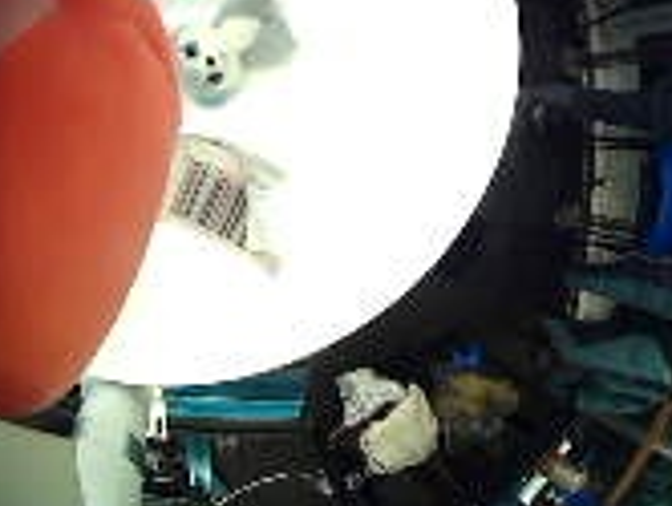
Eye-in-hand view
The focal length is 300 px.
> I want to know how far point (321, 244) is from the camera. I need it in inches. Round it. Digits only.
16
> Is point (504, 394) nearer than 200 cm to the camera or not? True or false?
True
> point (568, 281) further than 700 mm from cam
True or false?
True
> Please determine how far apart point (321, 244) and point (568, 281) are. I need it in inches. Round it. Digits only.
51
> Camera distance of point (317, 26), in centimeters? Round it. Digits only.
33
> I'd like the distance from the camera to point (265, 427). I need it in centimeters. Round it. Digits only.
52
